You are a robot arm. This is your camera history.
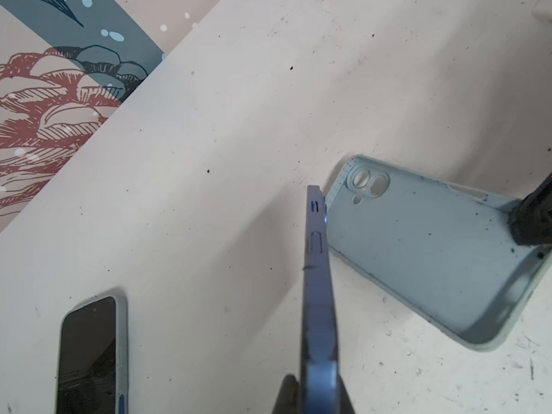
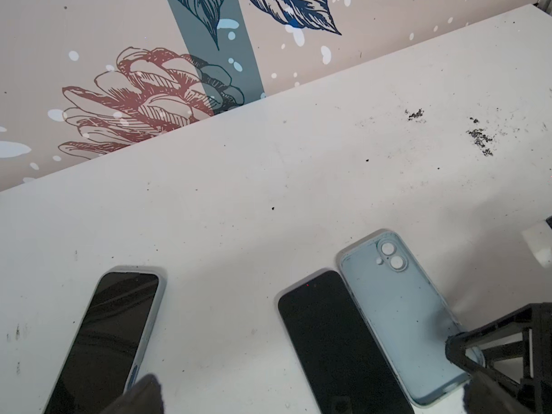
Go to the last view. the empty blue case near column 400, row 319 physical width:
3 in
